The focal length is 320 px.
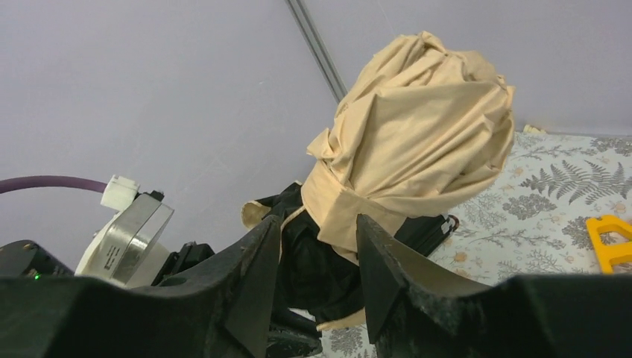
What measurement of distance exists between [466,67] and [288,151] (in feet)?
2.425

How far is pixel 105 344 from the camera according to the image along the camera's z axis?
0.033m

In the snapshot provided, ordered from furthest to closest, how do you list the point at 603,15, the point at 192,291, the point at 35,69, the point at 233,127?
1. the point at 233,127
2. the point at 35,69
3. the point at 603,15
4. the point at 192,291

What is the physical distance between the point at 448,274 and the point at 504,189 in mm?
587

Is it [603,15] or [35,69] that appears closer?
[603,15]

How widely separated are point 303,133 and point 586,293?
87.0cm

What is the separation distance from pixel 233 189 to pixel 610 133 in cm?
76.1

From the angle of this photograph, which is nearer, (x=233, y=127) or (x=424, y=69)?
(x=424, y=69)

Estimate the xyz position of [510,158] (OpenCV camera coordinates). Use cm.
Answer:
(37.3, -4.7, 62.4)

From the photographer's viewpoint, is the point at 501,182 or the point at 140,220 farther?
the point at 501,182

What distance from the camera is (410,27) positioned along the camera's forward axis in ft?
2.168

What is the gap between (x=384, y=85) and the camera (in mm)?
147

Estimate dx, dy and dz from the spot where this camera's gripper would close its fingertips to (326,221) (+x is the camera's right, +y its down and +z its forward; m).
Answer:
(0.004, 0.002, 0.016)

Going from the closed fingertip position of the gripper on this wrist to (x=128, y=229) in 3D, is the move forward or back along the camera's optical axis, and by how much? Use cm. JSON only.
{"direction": "forward", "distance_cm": 3.7}

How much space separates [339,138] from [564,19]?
21.59 inches

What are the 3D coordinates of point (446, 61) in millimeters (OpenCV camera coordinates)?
(56, -53, 140)

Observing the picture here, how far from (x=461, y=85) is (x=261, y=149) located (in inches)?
27.72

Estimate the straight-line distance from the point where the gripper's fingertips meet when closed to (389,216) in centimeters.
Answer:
4.1

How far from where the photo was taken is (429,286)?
0.225 feet

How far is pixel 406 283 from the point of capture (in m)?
0.073

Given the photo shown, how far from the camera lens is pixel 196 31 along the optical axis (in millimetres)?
658

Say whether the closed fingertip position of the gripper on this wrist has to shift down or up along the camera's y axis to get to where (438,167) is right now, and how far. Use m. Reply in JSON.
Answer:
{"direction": "up", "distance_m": 0.025}

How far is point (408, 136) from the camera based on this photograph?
0.479 feet

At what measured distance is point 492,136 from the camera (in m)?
0.150

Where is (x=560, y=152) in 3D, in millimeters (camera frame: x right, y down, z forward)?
(440, -55, 580)

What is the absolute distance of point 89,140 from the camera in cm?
57.3

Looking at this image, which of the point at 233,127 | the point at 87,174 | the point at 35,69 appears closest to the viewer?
the point at 35,69
